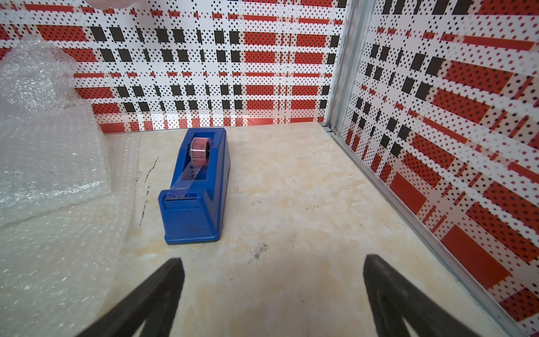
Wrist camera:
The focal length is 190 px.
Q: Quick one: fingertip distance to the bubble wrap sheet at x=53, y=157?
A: around 361 millimeters
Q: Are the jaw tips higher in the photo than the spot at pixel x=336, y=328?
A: yes
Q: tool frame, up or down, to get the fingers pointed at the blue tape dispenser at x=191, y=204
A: down
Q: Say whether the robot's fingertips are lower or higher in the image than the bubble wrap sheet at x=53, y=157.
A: lower
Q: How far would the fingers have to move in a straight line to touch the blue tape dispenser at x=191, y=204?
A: around 131 millimeters
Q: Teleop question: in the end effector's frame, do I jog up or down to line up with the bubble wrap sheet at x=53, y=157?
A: down
